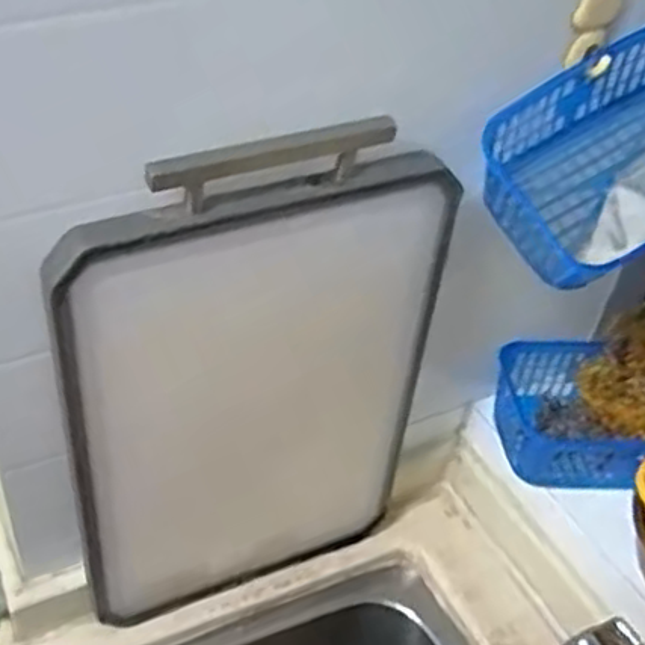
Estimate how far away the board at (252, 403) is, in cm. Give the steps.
Opposite edges: (248, 142), (248, 578)
Actual size ≈ 30.5 cm
Apparent size = 578 - 142 = 436 px
Focal length ≈ 840 px
Distance from the camera = focal length · actual size / apparent size = 840 · 30.5 / 436 = 58.8 cm
